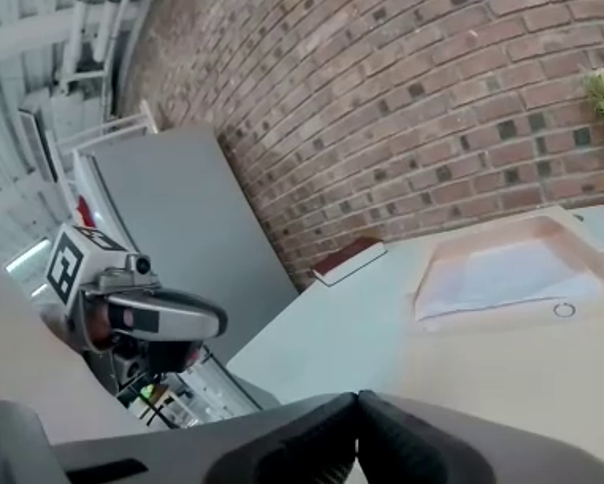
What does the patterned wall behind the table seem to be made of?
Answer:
It seems to be made of reddish-brown bricks.
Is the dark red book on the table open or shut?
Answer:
The book is shut.
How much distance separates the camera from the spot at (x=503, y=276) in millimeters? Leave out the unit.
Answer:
349
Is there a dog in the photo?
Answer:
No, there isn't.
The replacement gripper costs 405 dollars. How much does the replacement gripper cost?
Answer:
It costs 405 dollars.
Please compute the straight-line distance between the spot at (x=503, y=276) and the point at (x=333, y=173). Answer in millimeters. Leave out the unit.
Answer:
684
